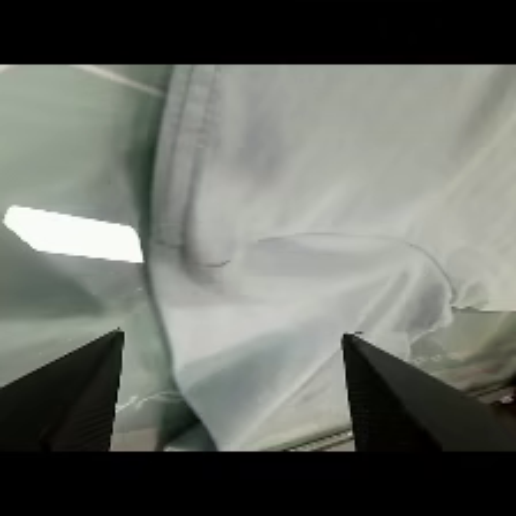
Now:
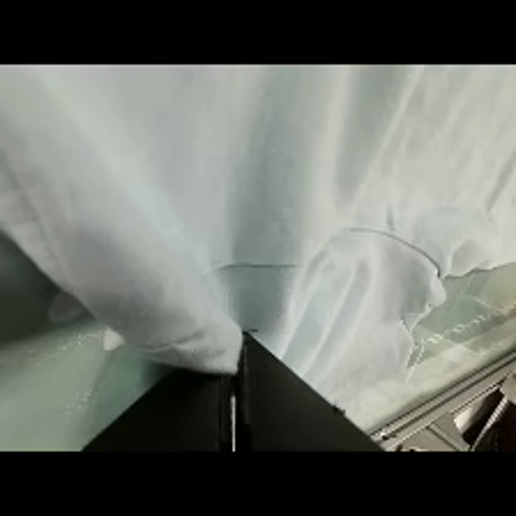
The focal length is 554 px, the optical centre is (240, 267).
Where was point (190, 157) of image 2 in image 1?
[330, 159]
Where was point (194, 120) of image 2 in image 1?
[345, 134]
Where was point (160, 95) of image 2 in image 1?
[335, 111]
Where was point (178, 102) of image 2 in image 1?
[343, 119]
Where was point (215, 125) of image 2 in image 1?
[355, 141]
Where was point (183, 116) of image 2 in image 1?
[341, 129]
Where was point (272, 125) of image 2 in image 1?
[388, 151]
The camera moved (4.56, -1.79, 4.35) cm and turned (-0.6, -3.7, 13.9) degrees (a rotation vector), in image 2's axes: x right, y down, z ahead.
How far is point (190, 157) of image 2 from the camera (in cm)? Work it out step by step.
Match in image 1: (330, 159)
Lens distortion: small
Without the rotation = (330, 159) rotated by (0.6, 3.7, -13.9) degrees = (337, 129)
Disparity in x = 337 - 190 = 147 px
Pixels from centre = 337 - 240 = 97 px
Depth = (focal length * move right - pixels from centre * move ahead) / disparity = (554 * 4.56 - 97 * 4.35) / 147 = (2526.24 - 421.95) / 147 = 2104.29 / 147 = 14.3 cm
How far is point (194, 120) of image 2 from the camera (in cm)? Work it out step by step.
Match in image 1: (345, 134)
Lens distortion: small
Without the rotation = (345, 134) rotated by (0.6, 3.7, -13.9) degrees = (346, 100)
Disparity in x = 346 - 194 = 152 px
Pixels from centre = 346 - 240 = 106 px
Depth = (focal length * move right - pixels from centre * move ahead) / disparity = (554 * 4.56 - 106 * 4.35) / 152 = (2526.24 - 461.1) / 152 = 2065.14 / 152 = 13.6 cm
